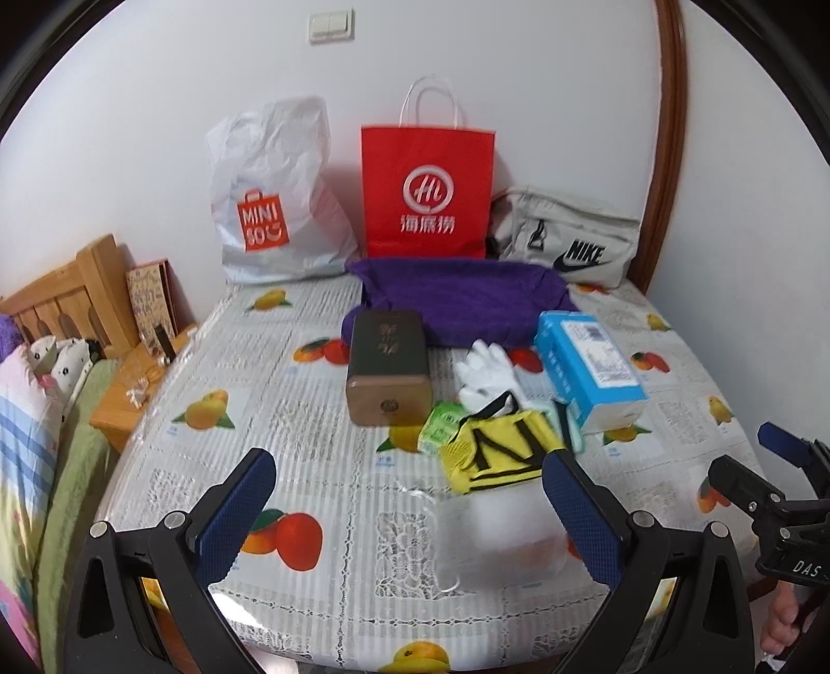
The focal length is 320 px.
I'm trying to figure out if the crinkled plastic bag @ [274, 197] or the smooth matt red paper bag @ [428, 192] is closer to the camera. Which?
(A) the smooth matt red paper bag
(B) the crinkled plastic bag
B
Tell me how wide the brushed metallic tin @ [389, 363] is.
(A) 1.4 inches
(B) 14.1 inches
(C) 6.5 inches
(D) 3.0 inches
D
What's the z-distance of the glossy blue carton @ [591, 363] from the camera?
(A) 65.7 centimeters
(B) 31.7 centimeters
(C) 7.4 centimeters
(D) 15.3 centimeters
B
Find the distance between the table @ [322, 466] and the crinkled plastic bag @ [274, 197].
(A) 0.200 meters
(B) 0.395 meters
B
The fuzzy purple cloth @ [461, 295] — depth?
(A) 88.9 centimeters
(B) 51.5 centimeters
B
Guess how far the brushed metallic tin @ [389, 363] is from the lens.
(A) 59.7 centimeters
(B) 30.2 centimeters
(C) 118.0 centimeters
B
